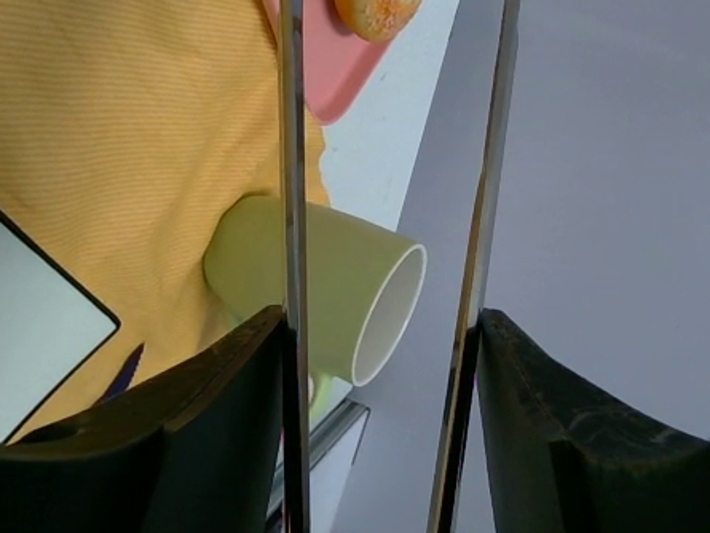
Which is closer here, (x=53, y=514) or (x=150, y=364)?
(x=53, y=514)

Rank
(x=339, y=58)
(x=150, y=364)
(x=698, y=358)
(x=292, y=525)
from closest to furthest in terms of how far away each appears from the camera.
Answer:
(x=292, y=525) → (x=150, y=364) → (x=339, y=58) → (x=698, y=358)

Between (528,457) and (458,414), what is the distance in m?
0.055

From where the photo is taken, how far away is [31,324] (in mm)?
233

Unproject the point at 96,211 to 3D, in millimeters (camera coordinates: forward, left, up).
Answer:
(254, 101, 22)

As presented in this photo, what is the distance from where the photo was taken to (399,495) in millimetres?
841

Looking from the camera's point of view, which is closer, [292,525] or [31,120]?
[292,525]

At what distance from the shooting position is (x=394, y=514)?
85.7 cm

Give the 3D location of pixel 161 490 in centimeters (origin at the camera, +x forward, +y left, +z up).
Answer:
(7.6, 2.3, -2.6)

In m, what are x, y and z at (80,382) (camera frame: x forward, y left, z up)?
(0.290, 0.122, -0.052)

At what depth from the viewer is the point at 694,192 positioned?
55.4cm

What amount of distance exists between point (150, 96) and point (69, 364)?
0.111 meters

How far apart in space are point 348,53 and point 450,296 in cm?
35.2

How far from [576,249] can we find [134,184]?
1.550 feet

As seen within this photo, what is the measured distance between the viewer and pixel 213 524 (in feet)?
0.311

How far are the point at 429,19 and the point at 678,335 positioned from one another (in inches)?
15.35

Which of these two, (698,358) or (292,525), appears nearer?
(292,525)

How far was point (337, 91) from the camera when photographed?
393 mm

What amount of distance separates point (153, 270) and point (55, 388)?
69 millimetres

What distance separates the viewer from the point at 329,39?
14.24 inches

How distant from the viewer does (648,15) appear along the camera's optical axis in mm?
525

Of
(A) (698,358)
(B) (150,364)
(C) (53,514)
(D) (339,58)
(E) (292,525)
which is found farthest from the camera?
(A) (698,358)

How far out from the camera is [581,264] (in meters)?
0.621
